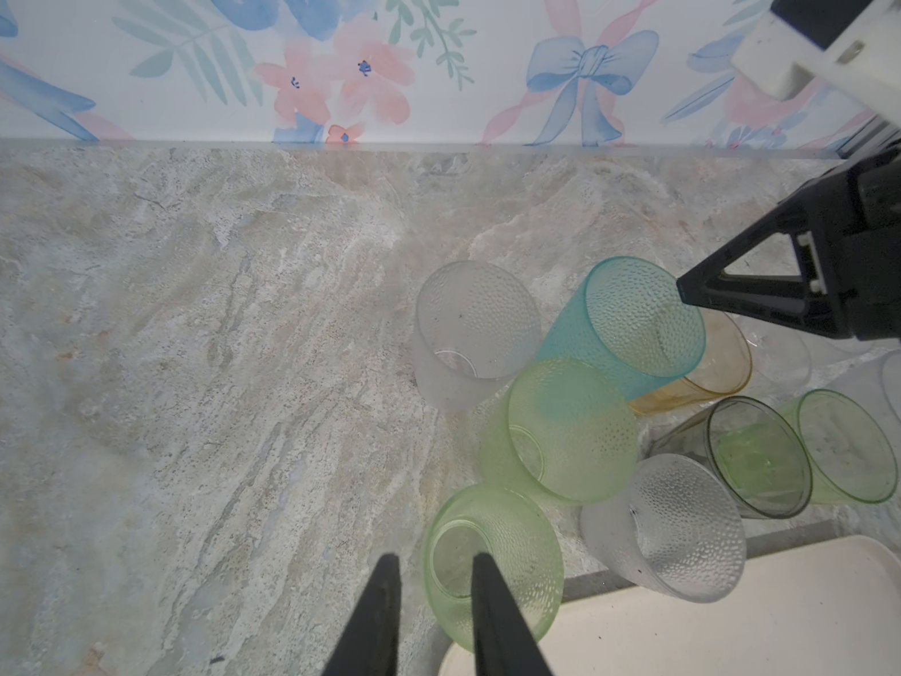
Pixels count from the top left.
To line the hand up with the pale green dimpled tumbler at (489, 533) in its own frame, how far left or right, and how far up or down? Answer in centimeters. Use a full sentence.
The gripper should go 3.6 cm to the right and 14.1 cm down.
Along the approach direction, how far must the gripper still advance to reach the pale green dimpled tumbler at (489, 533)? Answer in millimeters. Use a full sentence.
Only counting the approach direction, the pale green dimpled tumbler at (489, 533) is forward of the fingertip plane by 127 mm.
